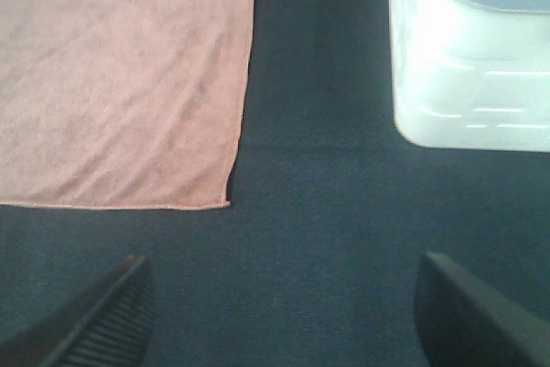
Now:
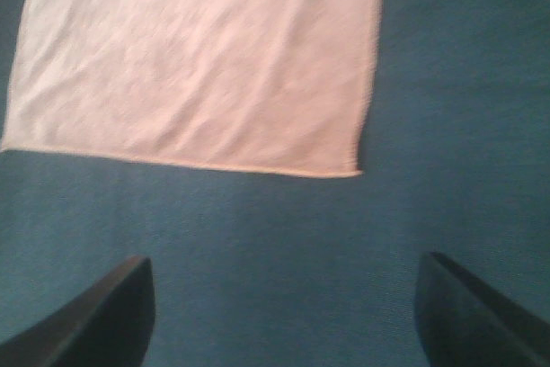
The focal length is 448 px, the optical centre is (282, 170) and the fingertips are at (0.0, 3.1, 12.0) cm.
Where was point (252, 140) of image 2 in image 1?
[146, 185]
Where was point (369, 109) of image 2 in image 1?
[235, 162]
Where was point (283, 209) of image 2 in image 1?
[167, 237]
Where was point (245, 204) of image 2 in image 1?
[135, 236]
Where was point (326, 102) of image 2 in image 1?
[205, 158]
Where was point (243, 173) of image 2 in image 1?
[137, 210]
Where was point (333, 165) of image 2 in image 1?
[210, 200]
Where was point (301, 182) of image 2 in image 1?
[183, 215]
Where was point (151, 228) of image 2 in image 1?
[40, 263]
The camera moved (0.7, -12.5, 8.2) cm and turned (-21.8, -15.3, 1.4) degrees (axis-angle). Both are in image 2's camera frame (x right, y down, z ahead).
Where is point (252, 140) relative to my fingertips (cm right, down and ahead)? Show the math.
Same point in image 1: (146, 185)
Lens distortion: small
Without the rotation = (146, 185) rotated by (21.8, 15.3, -1.4) degrees = (265, 12)
Shift in y = 12 - 140 = -128 px
Pixels from centre = 12 - 170 = -158 px
Depth = (focal length * move down - pixels from centre * move ahead) / shift = (448 * (-12.5) - (-158) * 8.2) / (-128) = (-5600 - (-1295.6)) / (-128) = -4304.4 / (-128) = 33.6 cm
Right of the camera = (x - centre x) * depth / focal length = (252 - 282) * 33.6 / 448 = -2.2 cm
Down from the camera = (y - centre y) * depth / focal length = (140 - 170) * 33.6 / 448 = -2.2 cm
From the fingertips = (right, down, depth) - fingertips = (-2.2, -2.2, 33.6) - (0.0, 3.1, 12.0) = (-2.2, -5.3, 21.6) cm
If I closed now, would that point be between the fingertips? no
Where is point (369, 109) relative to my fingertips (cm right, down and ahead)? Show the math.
Same point in image 1: (235, 162)
Lens distortion: small
Without the rotation = (235, 162) rotated by (21.8, 15.3, -1.4) degrees = (356, -21)
Shift in y = -21 - 109 = -130 px
Pixels from centre = -21 - 170 = -191 px
Depth = (focal length * move down - pixels from centre * move ahead) / shift = (448 * (-12.5) - (-191) * 8.2) / (-130) = (-5600 - (-1566.2)) / (-130) = -4033.8 / (-130) = 31.0 cm
Right of the camera = (x - centre x) * depth / focal length = (369 - 282) * 31.0 / 448 = 6.0 cm
Down from the camera = (y - centre y) * depth / focal length = (109 - 170) * 31.0 / 448 = -4.2 cm
From the fingertips = (right, down, depth) - fingertips = (6.0, -4.2, 31.0) - (0.0, 3.1, 12.0) = (6.0, -7.3, 19.0) cm
If I closed now, would that point be between the fingertips? no
